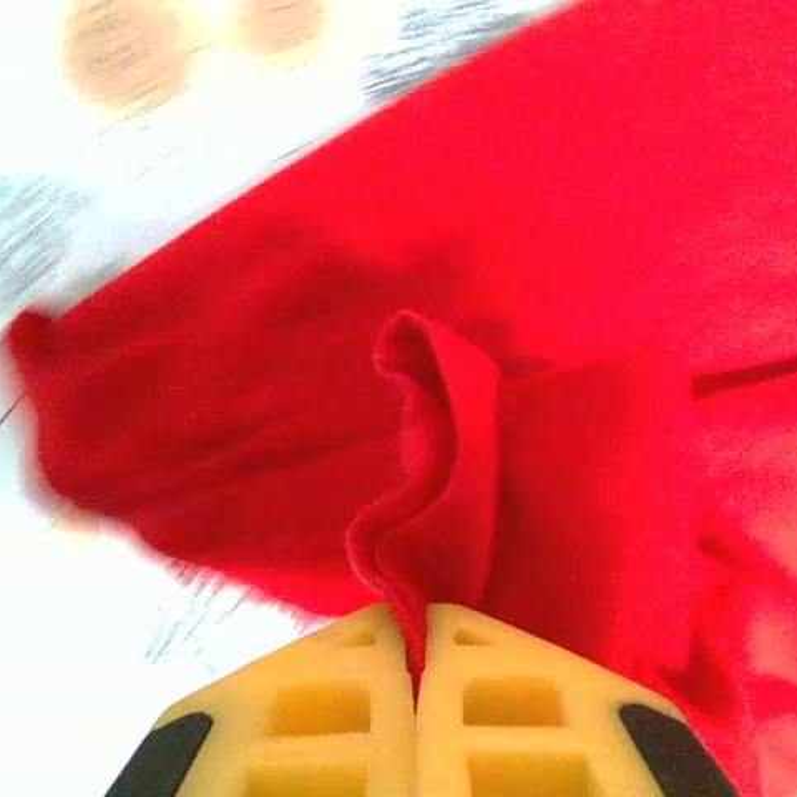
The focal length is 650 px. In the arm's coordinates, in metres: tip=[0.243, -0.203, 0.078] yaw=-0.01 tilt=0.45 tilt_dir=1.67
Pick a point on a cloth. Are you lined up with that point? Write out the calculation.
Cloth: pixel (563, 332)
Where the gripper would land: (428, 537)
Offset right in the picture ≈ 0.034 m
Offset up in the picture ≈ 0.049 m
Picture right, in the arm's axes = (cos(yaw), sin(yaw)) = (cos(-0.01), sin(-0.01)) = (1.000, -0.010)
Picture up, in the arm's axes = (-sin(yaw), cos(yaw)) = (0.010, 1.000)
Move = offset right × picture right + offset up × picture up = 0.034 × (1.000, -0.010) + 0.049 × (0.010, 1.000) = (0.034, 0.049) m
New position = tip + move = (0.243, -0.203) + (0.034, 0.049) = (0.277, -0.154) m
Length of the move = √(0.034² + 0.049²) = 0.060 m
Lined up (within 0.02 m)? 0.060 ≥ 0.02, so no
